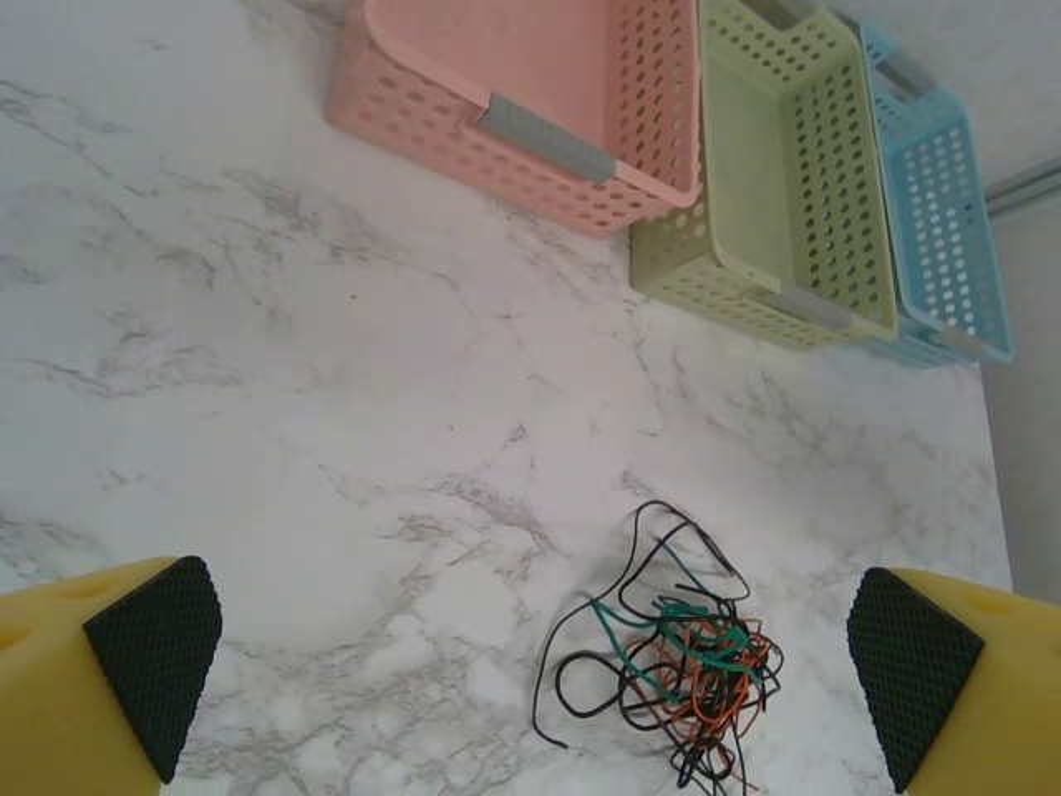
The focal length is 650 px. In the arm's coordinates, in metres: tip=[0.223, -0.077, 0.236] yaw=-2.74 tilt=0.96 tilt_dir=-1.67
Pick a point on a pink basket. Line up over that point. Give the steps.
Pink basket: at (557, 106)
Where the gripper would land: (233, 589)
Error right in the picture ≈ 0.163 m
Error up in the picture ≈ 0.325 m
Picture right, in the arm's axes = (cos(yaw), sin(yaw)) = (cos(-2.74), sin(-2.74)) = (-0.920, -0.391)
Picture up, in the arm's axes = (-sin(yaw), cos(yaw)) = (0.391, -0.920)
Move = error right * picture right + error up * picture up = 0.163 * (-0.920, -0.391) + 0.325 * (0.391, -0.920) = (-0.023, -0.363) m
New position = tip + move = (0.223, -0.077) + (-0.023, -0.363) = (0.200, -0.440) m
Distance to move = sqrt((-0.023)^2 + (-0.363)^2) = 0.364 m
Lined up already (within 0.02 m)? 0.364 >= 0.02, so no
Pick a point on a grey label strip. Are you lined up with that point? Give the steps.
Grey label strip: at (506, 120)
Where the gripper would land: (233, 589)
Error right in the picture ≈ 0.077 m
Error up in the picture ≈ 0.220 m
Picture right, in the arm's axes = (cos(yaw), sin(yaw)) = (cos(-2.74), sin(-2.74)) = (-0.920, -0.391)
Picture up, in the arm's axes = (-sin(yaw), cos(yaw)) = (0.391, -0.920)
Move = error right * picture right + error up * picture up = 0.077 * (-0.920, -0.391) + 0.220 * (0.391, -0.920) = (0.015, -0.233) m
New position = tip + move = (0.223, -0.077) + (0.015, -0.233) = (0.238, -0.310) m
Distance to move = sqrt(0.015^2 + (-0.233)^2) = 0.233 m
Lined up (within 0.02 m)? 0.233 >= 0.02, so no
